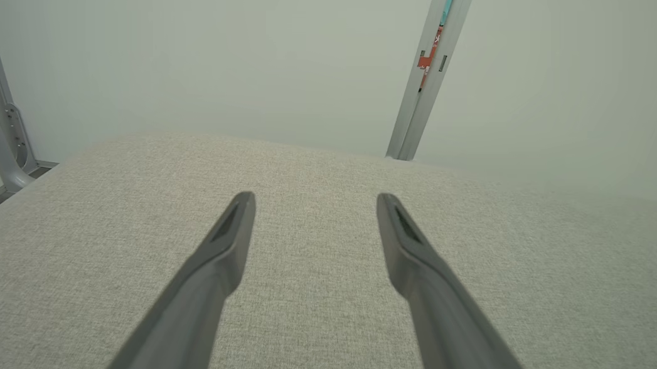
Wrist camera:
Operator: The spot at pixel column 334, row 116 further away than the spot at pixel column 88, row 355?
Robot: yes
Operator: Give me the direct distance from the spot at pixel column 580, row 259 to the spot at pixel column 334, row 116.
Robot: 55.6cm
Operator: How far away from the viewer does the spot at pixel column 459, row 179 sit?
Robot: 46.0cm
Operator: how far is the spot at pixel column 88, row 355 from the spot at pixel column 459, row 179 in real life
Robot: 45.8cm
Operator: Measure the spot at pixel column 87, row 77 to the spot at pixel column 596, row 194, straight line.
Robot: 108.4cm
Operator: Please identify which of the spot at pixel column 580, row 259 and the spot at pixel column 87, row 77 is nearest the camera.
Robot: the spot at pixel column 580, row 259
